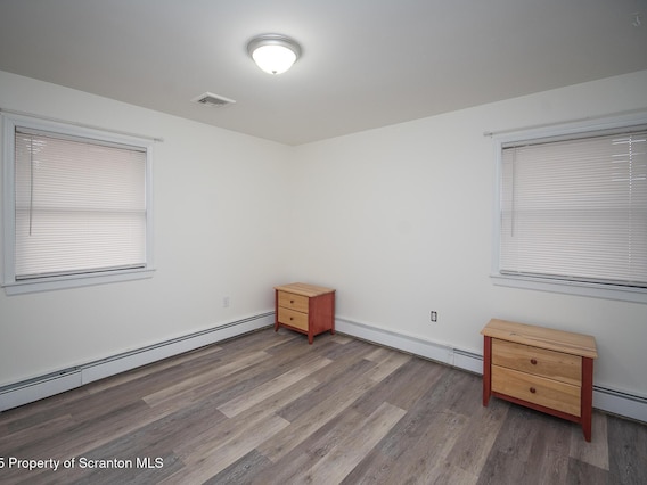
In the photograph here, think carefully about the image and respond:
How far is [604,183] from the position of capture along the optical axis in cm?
251

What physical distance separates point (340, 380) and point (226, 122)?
2929 millimetres

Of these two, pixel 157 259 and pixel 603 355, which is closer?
pixel 603 355

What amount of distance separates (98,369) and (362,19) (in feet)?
11.3

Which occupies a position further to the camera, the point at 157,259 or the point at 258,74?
the point at 157,259

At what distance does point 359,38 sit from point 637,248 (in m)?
2.49

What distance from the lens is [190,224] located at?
3637mm

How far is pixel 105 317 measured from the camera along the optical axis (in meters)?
3.03

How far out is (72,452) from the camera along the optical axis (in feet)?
6.77

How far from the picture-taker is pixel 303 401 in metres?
2.65

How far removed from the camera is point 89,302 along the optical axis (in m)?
2.94

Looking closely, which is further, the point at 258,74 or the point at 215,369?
the point at 215,369

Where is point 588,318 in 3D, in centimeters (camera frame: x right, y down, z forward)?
(208, 59, 256)

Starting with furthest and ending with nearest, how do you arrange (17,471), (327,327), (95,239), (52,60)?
1. (327,327)
2. (95,239)
3. (52,60)
4. (17,471)

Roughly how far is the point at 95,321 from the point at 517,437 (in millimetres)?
3490

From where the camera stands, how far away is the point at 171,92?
9.31 ft

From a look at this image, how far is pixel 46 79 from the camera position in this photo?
8.52ft

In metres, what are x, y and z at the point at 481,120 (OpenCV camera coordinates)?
(1.47, -1.14, 3.04)

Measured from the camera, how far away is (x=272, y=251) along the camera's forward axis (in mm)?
4578

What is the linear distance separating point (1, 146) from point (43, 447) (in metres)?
2.15

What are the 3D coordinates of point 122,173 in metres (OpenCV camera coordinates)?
(-1.90, -0.65, 3.15)

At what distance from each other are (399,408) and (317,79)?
8.62 feet

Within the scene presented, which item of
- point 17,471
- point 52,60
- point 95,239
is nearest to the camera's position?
point 17,471
